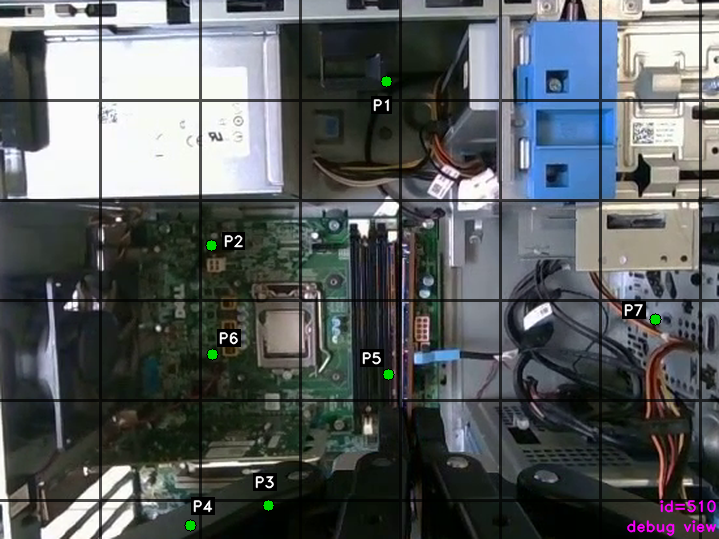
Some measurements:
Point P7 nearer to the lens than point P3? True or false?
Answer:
False.
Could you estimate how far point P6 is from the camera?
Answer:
40.9 centimetres.
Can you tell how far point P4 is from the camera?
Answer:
8.8 centimetres.
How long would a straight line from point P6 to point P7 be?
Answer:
33.3 centimetres.
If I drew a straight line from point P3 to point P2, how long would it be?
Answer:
32.7 centimetres.
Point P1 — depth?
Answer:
39.5 centimetres.
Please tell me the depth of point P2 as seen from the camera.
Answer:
40.1 centimetres.
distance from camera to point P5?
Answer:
39.8 centimetres.
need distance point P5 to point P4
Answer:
31.6 centimetres.
